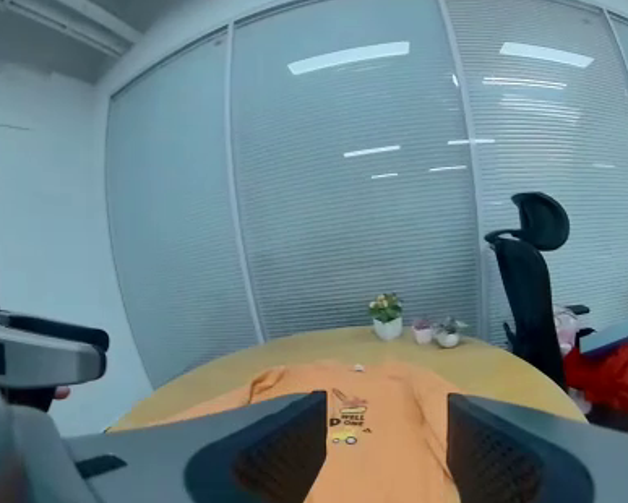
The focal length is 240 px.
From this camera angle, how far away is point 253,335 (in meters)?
1.25

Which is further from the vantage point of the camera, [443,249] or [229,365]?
[443,249]

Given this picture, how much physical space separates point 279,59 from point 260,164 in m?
0.55

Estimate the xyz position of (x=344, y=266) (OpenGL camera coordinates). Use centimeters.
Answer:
(13.4, -6.8, -108.2)

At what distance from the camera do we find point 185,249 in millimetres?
1332

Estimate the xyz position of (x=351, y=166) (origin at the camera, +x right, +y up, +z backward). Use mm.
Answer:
(149, 371, -1037)

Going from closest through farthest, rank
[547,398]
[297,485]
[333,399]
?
1. [297,485]
2. [547,398]
3. [333,399]

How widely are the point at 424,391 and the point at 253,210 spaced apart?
105.7cm

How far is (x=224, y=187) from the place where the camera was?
1.22 m

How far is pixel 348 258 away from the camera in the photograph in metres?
1.07

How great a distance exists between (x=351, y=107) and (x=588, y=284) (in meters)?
1.42

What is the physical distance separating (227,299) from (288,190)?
62.2cm

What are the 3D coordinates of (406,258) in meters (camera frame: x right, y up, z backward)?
(0.390, -0.028, -0.991)

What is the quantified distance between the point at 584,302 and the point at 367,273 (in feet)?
3.64

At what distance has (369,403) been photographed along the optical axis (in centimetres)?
42.2

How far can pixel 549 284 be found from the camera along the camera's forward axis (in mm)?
380

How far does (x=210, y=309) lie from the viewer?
51.97 inches

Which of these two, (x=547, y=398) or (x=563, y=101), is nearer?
(x=547, y=398)

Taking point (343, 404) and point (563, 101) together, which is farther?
point (563, 101)

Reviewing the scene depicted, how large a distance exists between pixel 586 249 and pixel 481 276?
58.0cm

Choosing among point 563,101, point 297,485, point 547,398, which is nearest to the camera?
point 297,485

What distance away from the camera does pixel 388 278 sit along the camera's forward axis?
1.02 meters

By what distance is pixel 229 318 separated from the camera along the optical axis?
4.223 ft
